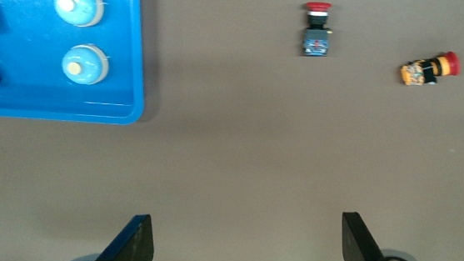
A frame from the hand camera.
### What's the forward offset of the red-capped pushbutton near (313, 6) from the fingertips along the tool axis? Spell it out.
three hundred twenty-two millimetres

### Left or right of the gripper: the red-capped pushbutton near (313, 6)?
right

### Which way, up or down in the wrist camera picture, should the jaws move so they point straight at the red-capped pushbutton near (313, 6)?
up

